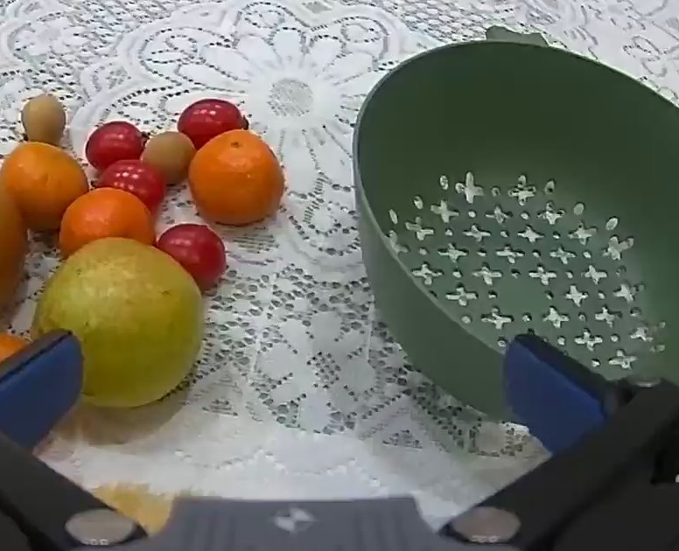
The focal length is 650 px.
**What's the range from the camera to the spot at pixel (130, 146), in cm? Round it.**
32 centimeters

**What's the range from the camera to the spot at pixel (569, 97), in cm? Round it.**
32 centimeters

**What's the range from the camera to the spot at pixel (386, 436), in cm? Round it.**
27 centimeters

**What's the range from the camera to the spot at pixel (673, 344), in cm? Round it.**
29 centimeters

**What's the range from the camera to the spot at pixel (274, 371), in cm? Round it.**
28 centimeters

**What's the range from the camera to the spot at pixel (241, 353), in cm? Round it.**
28 centimeters

